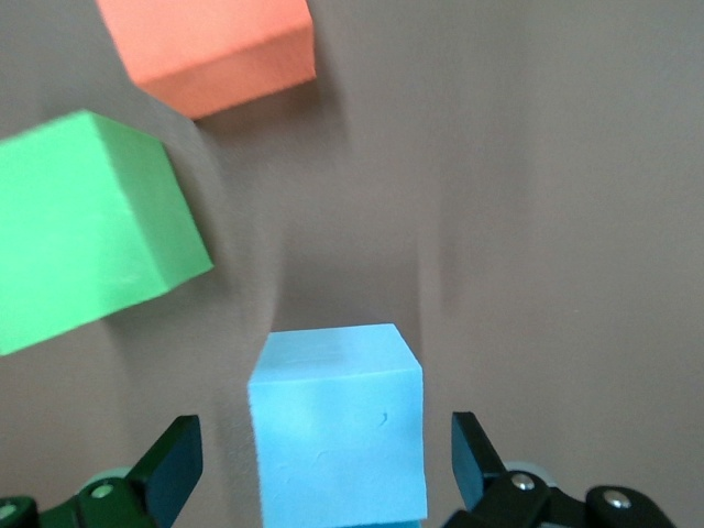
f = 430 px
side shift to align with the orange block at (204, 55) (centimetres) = left 3.7
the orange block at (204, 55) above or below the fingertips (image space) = above
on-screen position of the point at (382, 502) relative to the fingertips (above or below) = below
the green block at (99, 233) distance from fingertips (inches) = 4.1
